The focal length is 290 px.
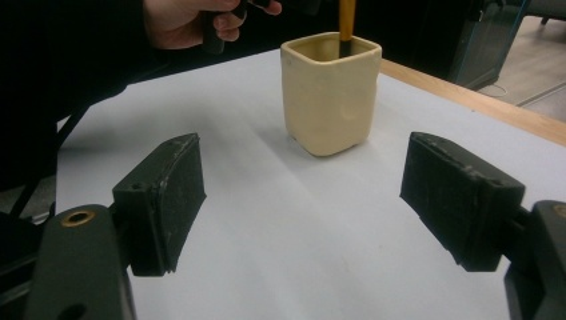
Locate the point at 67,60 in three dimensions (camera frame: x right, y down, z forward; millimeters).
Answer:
(-223, -103, 299)

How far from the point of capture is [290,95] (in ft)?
1.023

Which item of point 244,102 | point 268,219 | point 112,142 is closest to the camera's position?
point 268,219

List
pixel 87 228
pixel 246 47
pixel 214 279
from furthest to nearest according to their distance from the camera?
pixel 246 47, pixel 214 279, pixel 87 228

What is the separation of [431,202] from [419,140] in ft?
0.063

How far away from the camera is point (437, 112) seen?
394mm

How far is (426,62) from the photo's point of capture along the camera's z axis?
139.8cm

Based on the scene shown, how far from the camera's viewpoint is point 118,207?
0.226 feet

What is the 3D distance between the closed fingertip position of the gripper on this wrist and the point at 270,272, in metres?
0.136

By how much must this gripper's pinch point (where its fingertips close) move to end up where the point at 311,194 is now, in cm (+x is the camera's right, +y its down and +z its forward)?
(2.0, 2.7, 17.3)

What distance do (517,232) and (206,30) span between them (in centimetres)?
32.3

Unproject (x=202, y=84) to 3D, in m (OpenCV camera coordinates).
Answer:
(-0.140, -0.131, 0.507)

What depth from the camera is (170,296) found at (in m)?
0.211

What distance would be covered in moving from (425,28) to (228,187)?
1.381 meters

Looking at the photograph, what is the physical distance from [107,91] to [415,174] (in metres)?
0.358

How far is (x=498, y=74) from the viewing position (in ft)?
6.325

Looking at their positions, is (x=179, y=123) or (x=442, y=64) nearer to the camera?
(x=179, y=123)

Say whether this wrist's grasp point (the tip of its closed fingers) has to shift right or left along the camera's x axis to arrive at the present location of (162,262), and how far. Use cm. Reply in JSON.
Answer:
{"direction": "left", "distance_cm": 4.0}

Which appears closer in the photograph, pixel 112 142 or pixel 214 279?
pixel 214 279

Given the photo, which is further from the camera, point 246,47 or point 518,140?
point 246,47

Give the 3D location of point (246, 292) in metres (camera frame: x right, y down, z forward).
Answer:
(-0.026, 0.096, 0.210)

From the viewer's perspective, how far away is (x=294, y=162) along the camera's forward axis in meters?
0.325

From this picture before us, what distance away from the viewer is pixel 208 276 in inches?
8.72

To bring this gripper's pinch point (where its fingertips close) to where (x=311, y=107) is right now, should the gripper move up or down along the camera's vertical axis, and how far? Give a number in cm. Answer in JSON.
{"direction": "up", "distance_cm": 5.8}

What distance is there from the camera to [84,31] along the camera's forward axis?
29.0 centimetres

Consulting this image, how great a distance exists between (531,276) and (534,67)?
2.908 metres

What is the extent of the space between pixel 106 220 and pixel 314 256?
18.8 cm
